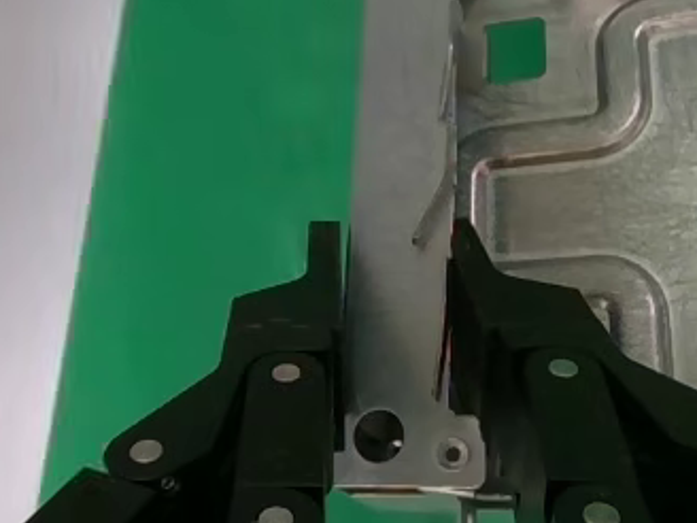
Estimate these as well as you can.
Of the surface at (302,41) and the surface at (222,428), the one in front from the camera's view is the surface at (222,428).
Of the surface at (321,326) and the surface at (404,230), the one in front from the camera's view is the surface at (321,326).
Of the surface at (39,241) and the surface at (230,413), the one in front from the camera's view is the surface at (230,413).
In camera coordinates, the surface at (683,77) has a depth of 198 millimetres.
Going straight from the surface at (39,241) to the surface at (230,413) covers 305 millimetres.
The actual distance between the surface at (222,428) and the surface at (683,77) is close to 135 millimetres.
